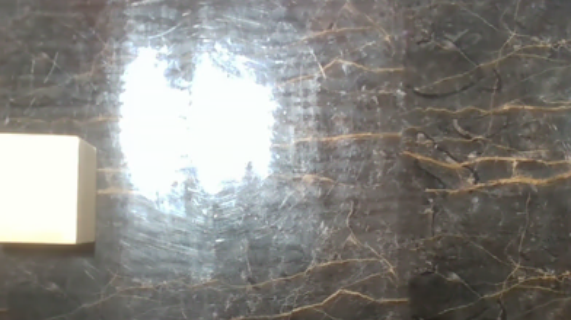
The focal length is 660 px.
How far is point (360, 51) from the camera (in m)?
0.421
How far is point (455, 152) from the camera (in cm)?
42.3
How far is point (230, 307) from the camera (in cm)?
42.6
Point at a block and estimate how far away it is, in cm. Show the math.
Location: (32, 168)
Endpoints: (34, 134), (34, 243)
Apparent size = 243 - 134 = 109 px
Real size ≈ 6.0 cm
Depth = focal length * real size / apparent size = 660 * 6.0 / 109 = 36.3 cm
